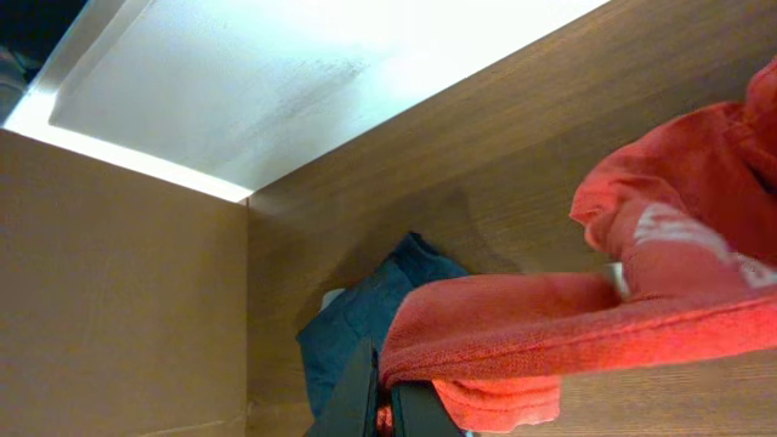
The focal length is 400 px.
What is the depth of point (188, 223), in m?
0.723
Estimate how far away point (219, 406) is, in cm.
65.9
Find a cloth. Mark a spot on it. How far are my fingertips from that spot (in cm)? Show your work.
Where the fingertips would meet: at (385, 358), depth ≈ 9.5 cm
Cloth: at (355, 319), depth ≈ 49.0 cm
Forward = object depth - fingertip depth = 49.0 - 9.5 = 39.5 cm
Right of the fingertips ≈ -4.2 cm
Down from the fingertips ≈ 9.1 cm
Distance = sqrt(forward^2 + right^2 + down^2) = sqrt(39.5^2 + (-4.2)^2 + 9.1^2) = 40.8 cm
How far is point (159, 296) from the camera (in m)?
0.639
